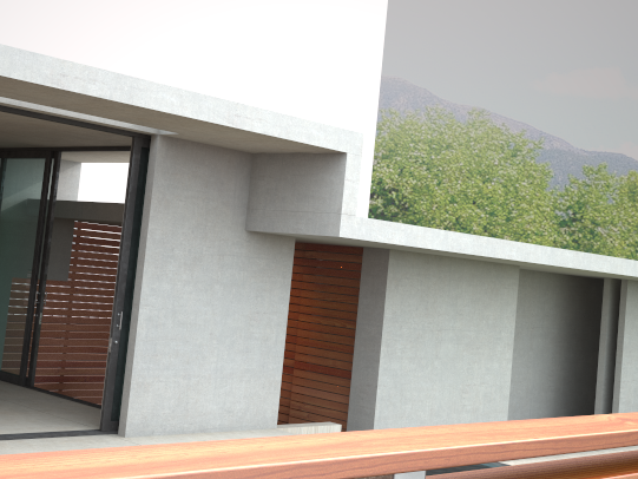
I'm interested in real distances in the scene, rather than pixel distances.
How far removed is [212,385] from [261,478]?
10.9 m

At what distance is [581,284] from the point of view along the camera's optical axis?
69.6 feet

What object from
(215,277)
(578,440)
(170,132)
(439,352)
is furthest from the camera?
(439,352)

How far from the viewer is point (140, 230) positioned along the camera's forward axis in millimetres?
11357

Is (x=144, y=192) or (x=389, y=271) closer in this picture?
(x=144, y=192)

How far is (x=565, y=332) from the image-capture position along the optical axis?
2082cm

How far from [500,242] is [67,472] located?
41.7 feet

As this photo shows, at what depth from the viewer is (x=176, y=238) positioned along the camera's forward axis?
11572 mm

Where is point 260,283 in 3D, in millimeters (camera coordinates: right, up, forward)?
(-710, -527, 12555)

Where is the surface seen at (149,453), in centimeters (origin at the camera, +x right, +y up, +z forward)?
(-21, -27, 133)

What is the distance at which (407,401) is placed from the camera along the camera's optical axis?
48.5ft

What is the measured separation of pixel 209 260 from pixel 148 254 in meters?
0.88

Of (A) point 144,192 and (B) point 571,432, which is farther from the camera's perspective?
(A) point 144,192

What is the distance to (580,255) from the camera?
15154mm

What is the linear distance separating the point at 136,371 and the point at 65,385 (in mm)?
5987

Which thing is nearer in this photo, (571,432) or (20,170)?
(571,432)

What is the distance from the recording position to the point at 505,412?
1664 centimetres

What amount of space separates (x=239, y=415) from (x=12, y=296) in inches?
161

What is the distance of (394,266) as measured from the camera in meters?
14.4

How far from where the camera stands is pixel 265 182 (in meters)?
12.2

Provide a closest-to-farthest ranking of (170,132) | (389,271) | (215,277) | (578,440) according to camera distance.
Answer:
(578,440) → (170,132) → (215,277) → (389,271)

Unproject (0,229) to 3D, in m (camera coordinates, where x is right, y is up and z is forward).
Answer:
(-4.56, 0.14, 14.83)

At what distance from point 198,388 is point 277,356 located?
4.19 feet
